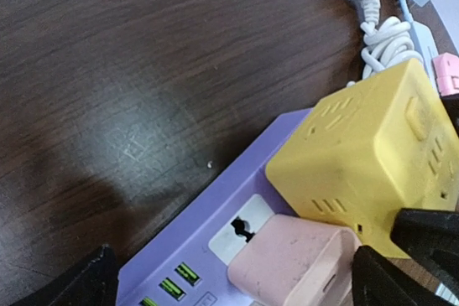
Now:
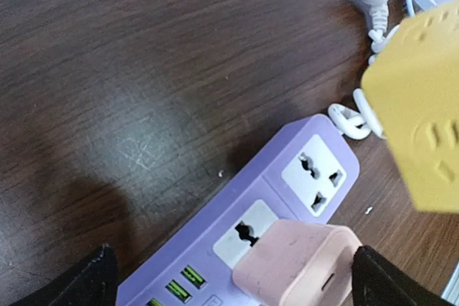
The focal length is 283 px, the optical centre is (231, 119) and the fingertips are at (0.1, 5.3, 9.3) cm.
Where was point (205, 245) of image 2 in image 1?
[200, 241]
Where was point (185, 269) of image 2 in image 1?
[178, 266]
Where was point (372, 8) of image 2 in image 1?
[364, 1]
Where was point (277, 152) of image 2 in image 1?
[274, 144]
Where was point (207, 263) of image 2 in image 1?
[201, 260]
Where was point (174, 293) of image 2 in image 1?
[168, 291]
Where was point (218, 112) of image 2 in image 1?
[207, 102]
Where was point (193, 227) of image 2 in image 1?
[186, 222]
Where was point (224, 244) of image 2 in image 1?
[219, 240]
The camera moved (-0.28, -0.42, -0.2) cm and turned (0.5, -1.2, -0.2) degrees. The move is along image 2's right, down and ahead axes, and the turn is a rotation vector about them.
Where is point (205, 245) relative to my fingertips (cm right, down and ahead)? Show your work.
In image 1: (200, 241)
Lens distortion: too large to triangulate
Depth by eye ≈ 11.5 cm
Right of the camera ≈ -1.1 cm
Down from the camera ≈ 5.5 cm
Offset = (right, down, depth) − fingertips = (-1.1, 5.5, 11.5) − (0.1, 5.3, 9.3) = (-1.2, 0.2, 2.2) cm
Would closing now pinch that exact spot? no
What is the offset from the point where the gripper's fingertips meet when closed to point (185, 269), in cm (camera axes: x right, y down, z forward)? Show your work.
In image 1: (178, 266)
Lens distortion: too large to triangulate
Depth by eye ≈ 11.0 cm
Right of the camera ≈ -2.0 cm
Down from the camera ≈ 6.5 cm
Offset = (right, down, depth) − fingertips = (-2.0, 6.5, 11.0) − (0.1, 5.3, 9.3) = (-2.1, 1.2, 1.7) cm
Would closing now pinch that exact spot? maybe
